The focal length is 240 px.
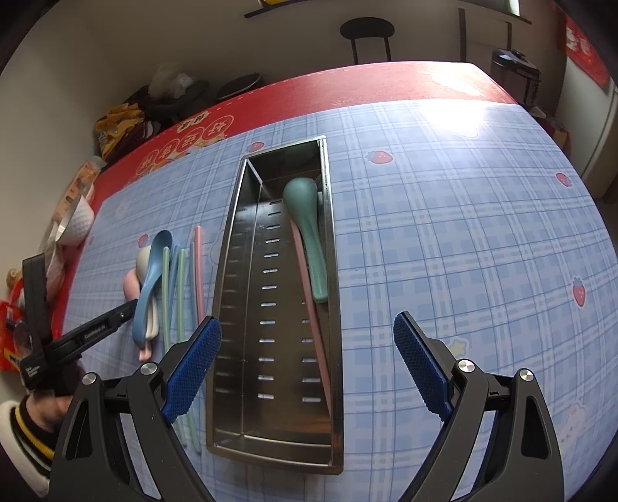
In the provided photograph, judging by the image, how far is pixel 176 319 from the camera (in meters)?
0.222

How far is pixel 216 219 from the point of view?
0.886ft

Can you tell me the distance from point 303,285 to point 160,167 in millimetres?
418

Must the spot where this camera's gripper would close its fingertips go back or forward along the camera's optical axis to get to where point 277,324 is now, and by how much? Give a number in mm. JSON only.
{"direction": "forward", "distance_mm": 61}

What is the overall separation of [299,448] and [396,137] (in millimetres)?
332

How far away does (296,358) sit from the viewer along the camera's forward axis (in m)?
0.174

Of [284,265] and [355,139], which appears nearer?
[284,265]

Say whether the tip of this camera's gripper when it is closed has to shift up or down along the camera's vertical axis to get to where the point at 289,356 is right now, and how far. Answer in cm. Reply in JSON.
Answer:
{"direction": "down", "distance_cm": 4.2}

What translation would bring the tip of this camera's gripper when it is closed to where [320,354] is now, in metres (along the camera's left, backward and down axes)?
(-0.010, -0.039, 0.037)

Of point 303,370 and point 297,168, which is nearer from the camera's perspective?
point 303,370

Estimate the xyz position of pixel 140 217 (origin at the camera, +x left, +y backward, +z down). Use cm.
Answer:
(28.6, -34.0, -6.8)

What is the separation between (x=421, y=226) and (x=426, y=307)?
0.237 ft

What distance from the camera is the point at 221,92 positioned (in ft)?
2.893

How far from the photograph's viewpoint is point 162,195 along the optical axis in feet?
1.127

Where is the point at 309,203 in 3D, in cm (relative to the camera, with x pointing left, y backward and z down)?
(-0.5, -21.8, -4.9)

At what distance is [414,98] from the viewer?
28.3cm

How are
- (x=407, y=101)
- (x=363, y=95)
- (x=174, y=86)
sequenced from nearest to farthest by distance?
(x=407, y=101) < (x=363, y=95) < (x=174, y=86)

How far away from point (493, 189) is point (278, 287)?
0.241 m

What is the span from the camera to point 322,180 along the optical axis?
19.3 centimetres

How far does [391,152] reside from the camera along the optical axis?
0.791 feet

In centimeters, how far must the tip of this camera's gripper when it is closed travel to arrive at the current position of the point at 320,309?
5.7

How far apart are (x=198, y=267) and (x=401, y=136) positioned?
28.1 cm

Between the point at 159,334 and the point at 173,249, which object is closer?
the point at 159,334

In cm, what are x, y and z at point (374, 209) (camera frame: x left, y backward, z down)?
(-6.5, -21.4, -4.4)

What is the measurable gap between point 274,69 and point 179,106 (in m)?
0.490

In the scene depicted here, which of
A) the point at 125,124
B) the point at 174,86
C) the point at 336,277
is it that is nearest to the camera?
the point at 336,277

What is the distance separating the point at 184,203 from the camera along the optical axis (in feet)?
1.012
